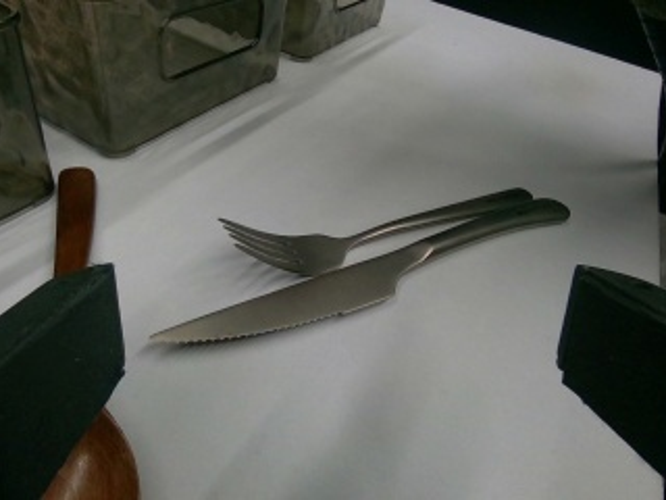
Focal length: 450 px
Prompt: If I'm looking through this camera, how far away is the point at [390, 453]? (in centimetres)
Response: 14.9

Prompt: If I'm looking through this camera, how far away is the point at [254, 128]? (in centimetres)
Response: 27.1

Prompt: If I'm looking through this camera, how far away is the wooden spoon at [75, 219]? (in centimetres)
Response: 18.1

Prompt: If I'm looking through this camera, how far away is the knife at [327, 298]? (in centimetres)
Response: 18.4

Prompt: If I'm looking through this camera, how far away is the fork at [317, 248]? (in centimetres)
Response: 20.6

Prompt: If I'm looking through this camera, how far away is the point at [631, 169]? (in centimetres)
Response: 32.9

